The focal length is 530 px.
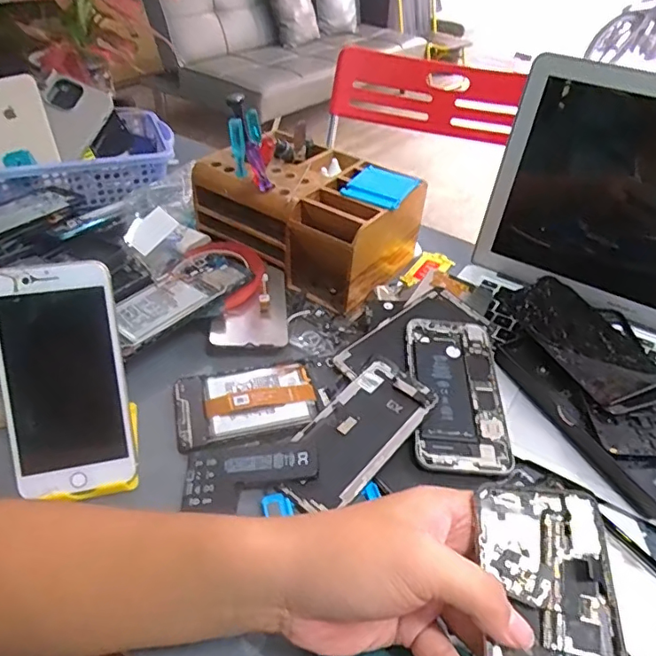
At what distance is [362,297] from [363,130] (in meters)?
2.31

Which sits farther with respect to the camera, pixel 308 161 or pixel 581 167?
pixel 581 167

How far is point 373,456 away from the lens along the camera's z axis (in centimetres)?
39.1

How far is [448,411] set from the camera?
1.382 feet

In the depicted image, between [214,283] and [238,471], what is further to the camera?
[214,283]

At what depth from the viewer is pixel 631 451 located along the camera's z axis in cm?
39.4

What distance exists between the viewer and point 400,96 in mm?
1087

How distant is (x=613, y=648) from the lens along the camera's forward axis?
0.26 meters

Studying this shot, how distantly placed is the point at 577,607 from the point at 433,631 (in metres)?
0.07

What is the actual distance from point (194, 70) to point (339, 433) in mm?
2340

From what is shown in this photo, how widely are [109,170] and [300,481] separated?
460mm

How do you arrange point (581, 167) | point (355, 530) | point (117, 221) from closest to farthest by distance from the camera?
point (355, 530), point (117, 221), point (581, 167)

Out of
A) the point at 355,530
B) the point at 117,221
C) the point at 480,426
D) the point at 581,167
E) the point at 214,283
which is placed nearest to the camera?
the point at 355,530

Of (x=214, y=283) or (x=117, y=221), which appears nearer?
(x=214, y=283)

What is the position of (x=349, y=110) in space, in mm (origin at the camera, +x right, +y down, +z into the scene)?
(45, -453, 1102)

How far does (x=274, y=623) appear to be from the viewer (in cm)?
26.2

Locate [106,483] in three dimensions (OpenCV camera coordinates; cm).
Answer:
(-15.5, 10.9, 37.0)

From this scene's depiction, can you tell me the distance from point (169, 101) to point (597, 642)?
2603 mm

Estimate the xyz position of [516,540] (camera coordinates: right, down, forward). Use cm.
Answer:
(10.1, 11.3, 28.3)

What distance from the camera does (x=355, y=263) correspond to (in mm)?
494

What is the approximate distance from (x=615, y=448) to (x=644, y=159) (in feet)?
2.88

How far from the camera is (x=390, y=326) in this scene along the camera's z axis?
1.594 ft

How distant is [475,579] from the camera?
0.24 m
